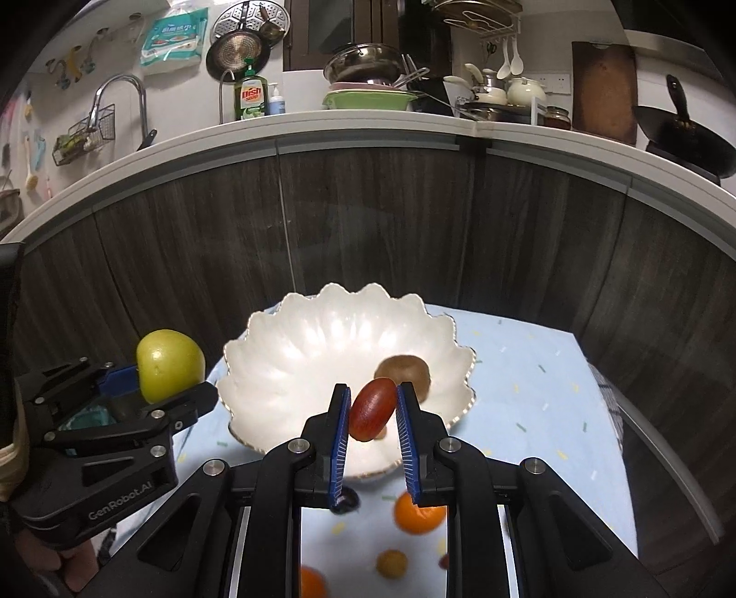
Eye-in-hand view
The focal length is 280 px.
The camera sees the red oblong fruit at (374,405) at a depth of 107 mm.
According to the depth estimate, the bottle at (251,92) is 620 mm from the camera.
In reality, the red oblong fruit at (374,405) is 16 mm wide.
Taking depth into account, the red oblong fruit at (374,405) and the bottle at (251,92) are 977 mm apart.
